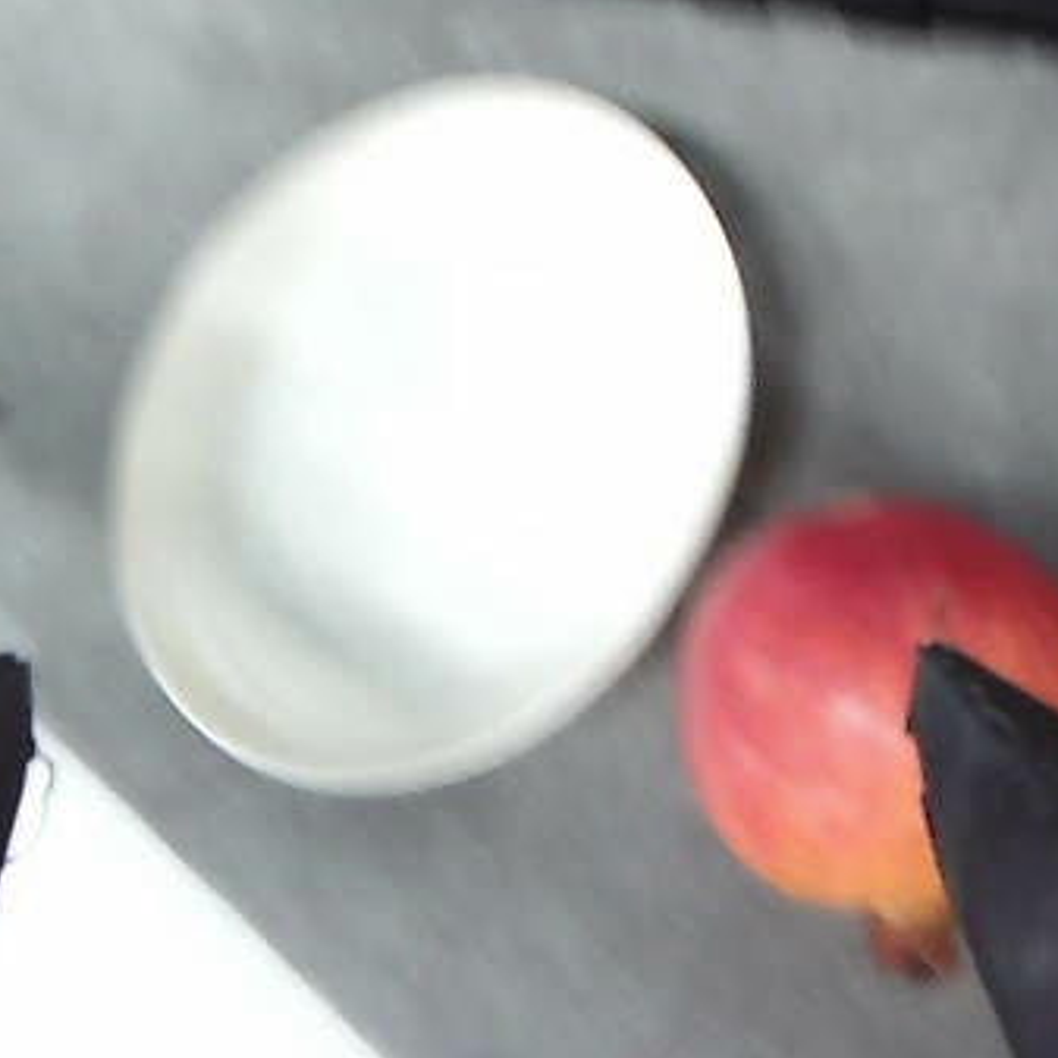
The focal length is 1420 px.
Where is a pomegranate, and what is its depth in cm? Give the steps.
Position in the image: (814, 613)
Edge pixels: (760, 873), (990, 528)
Span in the image = √((990 − 760)² + (873 − 528)²) = 415 px
Real span ≈ 7.7 cm
Depth = focal length × real span / span in the image = 1420 × 7.7 / 415 = 26.3 cm
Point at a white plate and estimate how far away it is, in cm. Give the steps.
Position in the image: (437, 400)
Edge pixels: (245, 761), (613, 107)
Span in the image = √((613 − 245)² + (761 − 107)²) = 750 px
Real span ≈ 20.0 cm
Depth = focal length × real span / span in the image = 1420 × 20.0 / 750 = 37.9 cm
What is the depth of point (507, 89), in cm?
41.2
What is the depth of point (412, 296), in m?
0.429
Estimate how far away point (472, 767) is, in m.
0.338
